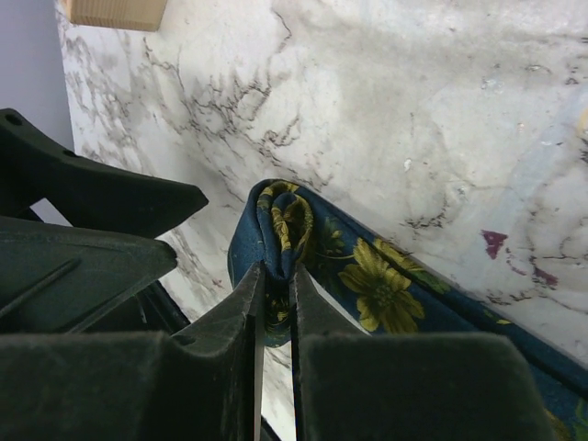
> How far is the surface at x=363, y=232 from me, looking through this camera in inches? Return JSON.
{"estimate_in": 5.8}
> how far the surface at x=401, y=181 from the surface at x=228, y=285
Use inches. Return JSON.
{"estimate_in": 6.3}
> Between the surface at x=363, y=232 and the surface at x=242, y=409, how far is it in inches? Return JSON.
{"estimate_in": 3.4}
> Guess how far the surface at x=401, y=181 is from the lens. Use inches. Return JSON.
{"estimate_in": 5.3}
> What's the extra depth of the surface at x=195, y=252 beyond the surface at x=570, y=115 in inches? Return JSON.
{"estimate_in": 7.5}
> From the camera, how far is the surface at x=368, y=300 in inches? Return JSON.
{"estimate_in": 5.6}
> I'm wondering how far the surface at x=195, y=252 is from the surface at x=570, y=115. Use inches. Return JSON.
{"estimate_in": 9.8}
